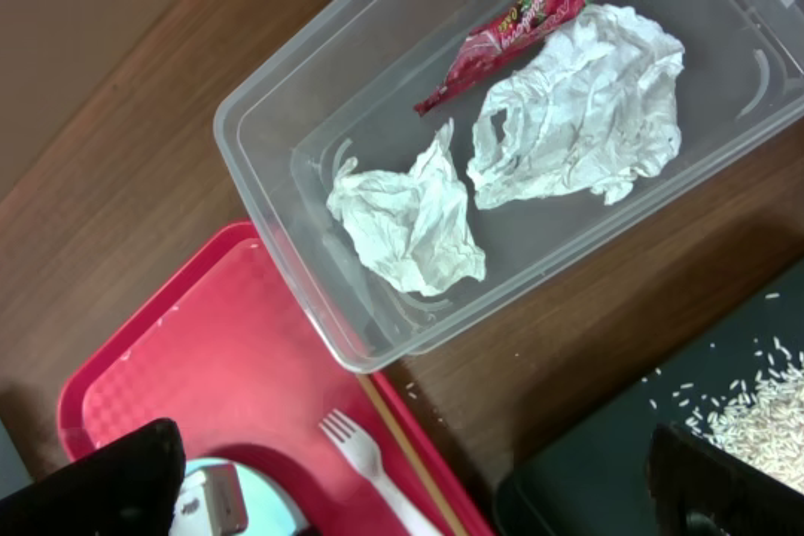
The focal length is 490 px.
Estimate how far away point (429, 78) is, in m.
0.350
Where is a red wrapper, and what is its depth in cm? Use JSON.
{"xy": [529, 21], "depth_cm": 30.8}
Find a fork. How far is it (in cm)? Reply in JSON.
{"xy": [353, 441], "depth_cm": 36.2}
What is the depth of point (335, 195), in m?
0.348
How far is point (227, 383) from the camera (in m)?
0.401
